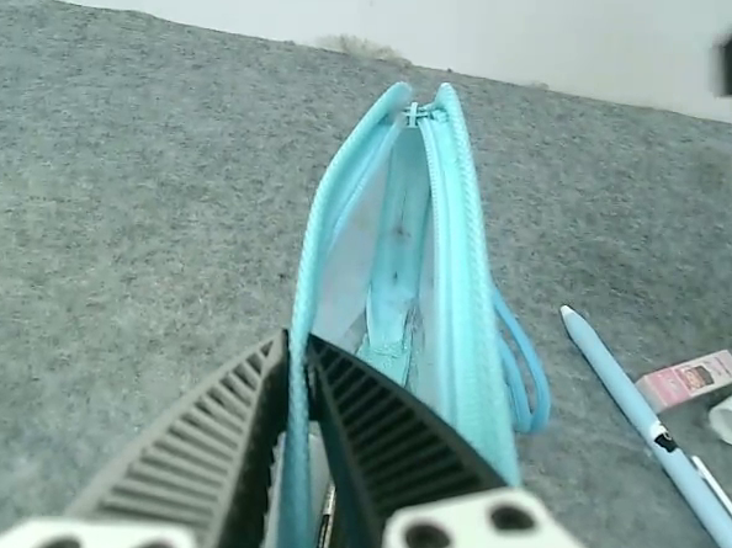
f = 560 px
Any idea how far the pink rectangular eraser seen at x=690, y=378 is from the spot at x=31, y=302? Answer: Around 0.412m.
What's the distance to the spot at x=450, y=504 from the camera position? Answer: The camera is 0.077m from the spot at x=450, y=504.
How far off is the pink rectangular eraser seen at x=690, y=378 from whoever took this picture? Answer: About 0.359m from the camera.
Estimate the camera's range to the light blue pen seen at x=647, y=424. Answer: Roughly 0.329m.
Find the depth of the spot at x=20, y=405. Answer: Roughly 0.294m.
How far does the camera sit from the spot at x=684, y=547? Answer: 0.304m, roughly.
